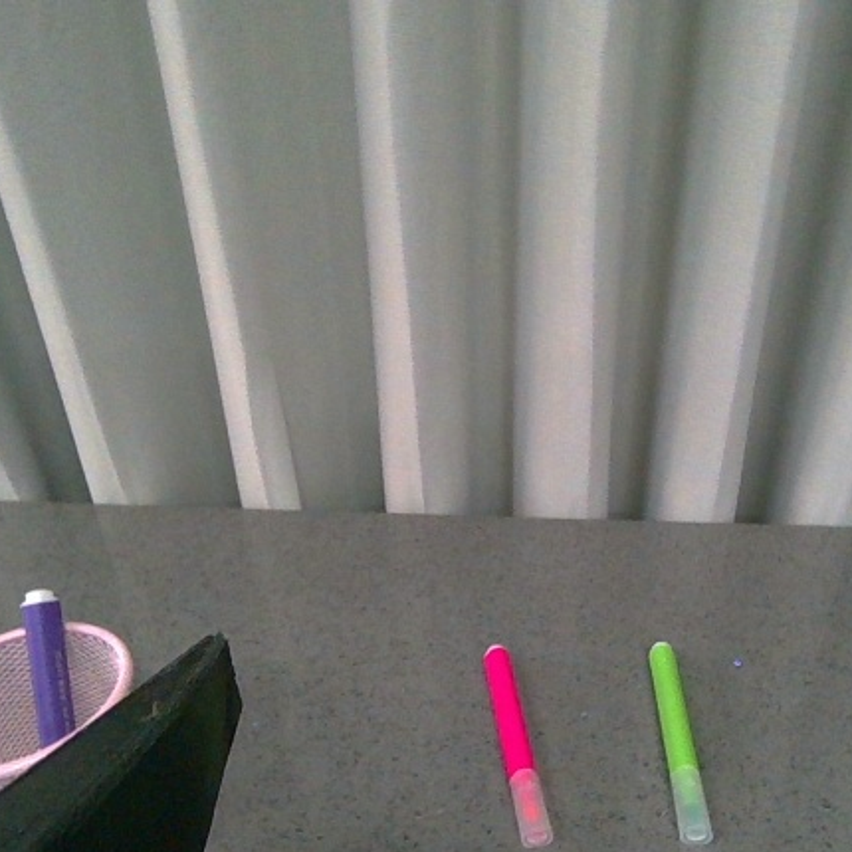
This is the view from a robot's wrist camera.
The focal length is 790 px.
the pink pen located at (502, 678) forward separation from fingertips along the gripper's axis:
0.269 m
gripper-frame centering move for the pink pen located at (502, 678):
right: 0.002 m, then down: 0.261 m
